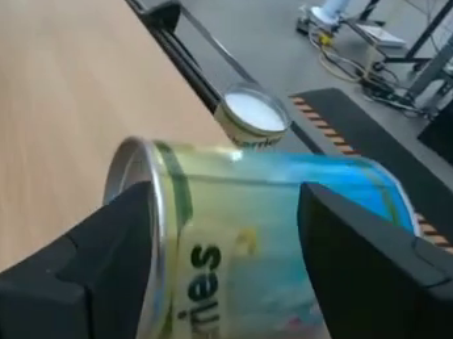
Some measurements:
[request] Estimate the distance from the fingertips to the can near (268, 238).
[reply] 1.9 centimetres
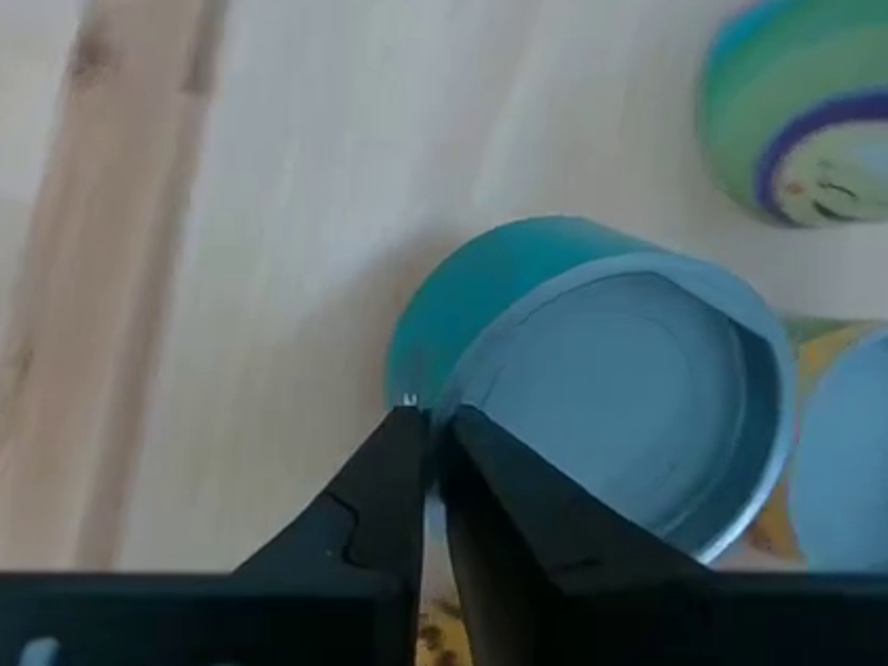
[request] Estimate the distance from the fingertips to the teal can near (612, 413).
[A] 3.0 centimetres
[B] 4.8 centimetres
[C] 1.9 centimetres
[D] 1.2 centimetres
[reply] B
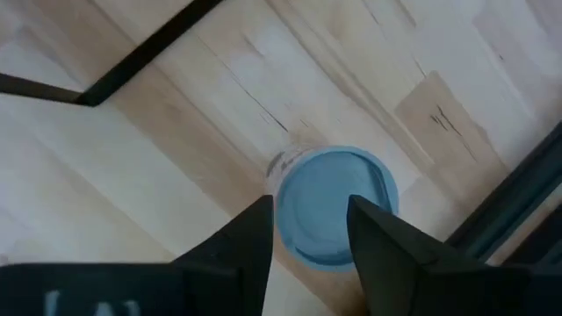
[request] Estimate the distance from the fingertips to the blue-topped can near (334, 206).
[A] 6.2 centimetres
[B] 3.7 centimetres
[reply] B
